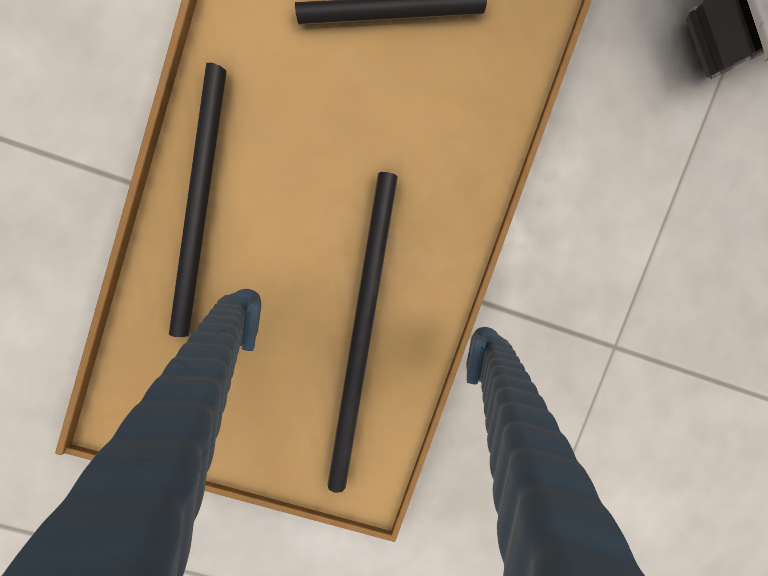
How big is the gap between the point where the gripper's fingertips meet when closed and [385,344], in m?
0.083

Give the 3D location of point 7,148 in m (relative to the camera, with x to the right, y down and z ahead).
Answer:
(-0.420, -0.156, 0.360)

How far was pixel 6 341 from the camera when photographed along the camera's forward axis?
1.239ft

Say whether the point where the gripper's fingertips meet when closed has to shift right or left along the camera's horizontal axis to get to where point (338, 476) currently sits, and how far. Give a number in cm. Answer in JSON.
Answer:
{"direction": "left", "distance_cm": 3.5}

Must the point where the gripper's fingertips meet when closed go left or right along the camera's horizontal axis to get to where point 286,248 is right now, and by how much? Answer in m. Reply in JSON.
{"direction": "left", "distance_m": 0.093}

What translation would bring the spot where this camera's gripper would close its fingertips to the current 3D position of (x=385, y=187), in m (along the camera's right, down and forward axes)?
(0.018, -0.148, 0.040)

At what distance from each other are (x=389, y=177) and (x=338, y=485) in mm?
347

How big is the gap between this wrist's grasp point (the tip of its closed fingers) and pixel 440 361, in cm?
12.6

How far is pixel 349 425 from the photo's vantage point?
0.361 meters

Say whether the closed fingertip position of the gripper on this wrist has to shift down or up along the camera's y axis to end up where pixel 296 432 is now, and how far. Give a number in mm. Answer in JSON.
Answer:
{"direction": "down", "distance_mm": 129}

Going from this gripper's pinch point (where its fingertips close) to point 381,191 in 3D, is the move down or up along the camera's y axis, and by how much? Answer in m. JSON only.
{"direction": "up", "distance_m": 0.144}

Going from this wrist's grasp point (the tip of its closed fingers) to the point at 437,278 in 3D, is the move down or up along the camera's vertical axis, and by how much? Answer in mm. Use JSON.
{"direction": "up", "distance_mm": 53}

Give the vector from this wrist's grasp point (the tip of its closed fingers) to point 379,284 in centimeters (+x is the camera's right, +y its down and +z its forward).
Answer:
(1.1, -4.6, 5.8)

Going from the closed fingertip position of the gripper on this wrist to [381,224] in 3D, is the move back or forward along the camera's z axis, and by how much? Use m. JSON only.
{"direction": "forward", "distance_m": 0.044}

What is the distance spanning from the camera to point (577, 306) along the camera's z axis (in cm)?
41.2

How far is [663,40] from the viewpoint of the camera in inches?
15.28

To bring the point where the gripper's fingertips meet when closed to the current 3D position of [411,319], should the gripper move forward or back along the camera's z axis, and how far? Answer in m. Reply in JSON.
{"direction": "forward", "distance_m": 0.076}

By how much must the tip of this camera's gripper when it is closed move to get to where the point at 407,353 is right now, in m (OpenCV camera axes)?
(0.044, 0.035, 0.079)
